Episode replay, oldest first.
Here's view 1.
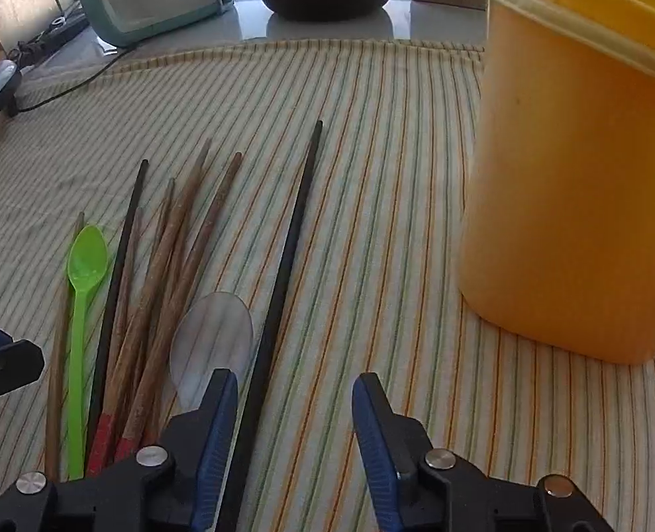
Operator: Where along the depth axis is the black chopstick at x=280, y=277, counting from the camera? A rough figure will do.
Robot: Roughly 18 centimetres from the viewpoint.
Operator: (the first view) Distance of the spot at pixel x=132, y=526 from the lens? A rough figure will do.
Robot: Close to 5 centimetres.
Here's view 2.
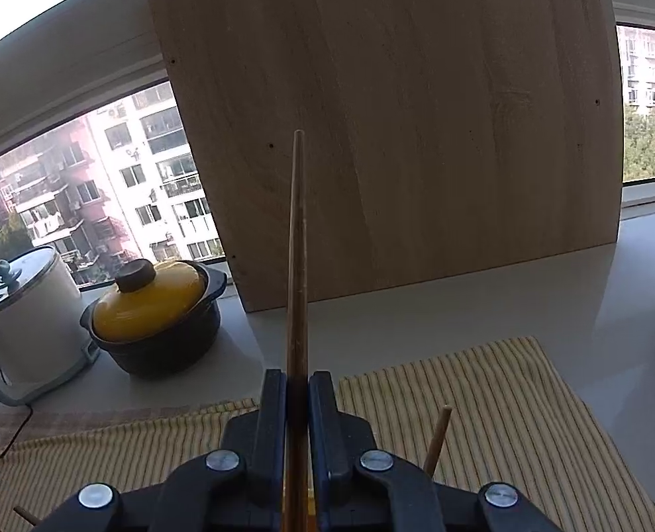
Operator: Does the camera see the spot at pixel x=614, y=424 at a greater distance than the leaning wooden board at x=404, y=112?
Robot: no
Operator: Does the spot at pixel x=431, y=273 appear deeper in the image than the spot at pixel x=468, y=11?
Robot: yes
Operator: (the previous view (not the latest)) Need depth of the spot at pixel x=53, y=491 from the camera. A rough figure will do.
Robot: It's roughly 6 centimetres from the lens.
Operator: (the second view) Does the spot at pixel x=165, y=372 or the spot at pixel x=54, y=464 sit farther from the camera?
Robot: Looks like the spot at pixel x=165, y=372.
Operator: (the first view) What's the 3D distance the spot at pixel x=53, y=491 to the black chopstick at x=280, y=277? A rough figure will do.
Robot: Around 13 centimetres, point to point.
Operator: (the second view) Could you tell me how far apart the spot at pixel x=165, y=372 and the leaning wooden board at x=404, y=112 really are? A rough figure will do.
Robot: Roughly 40 centimetres in a straight line.
